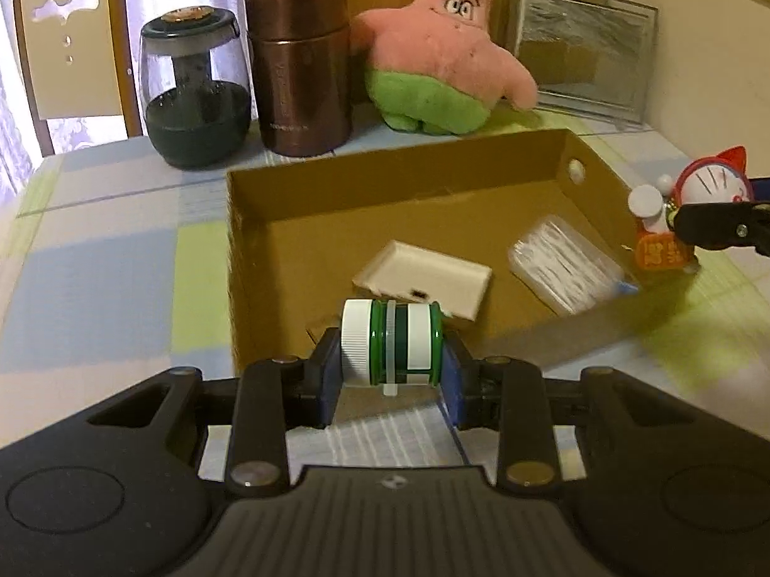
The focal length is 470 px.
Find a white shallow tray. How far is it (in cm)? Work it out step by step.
Position in the image: (401, 272)
Endpoints: (368, 263), (483, 296)
Span in pixels = sqrt((483 - 368)^2 + (296 - 263)^2) = 120 px
Actual span ≈ 9.7 cm
Distance = focal length * actual span / span in pixels = 470 * 9.7 / 120 = 38.0 cm
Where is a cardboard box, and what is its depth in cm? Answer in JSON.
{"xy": [310, 224], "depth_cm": 42.5}
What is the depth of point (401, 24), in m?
0.500
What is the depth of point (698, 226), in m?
0.172
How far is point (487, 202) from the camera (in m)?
0.459
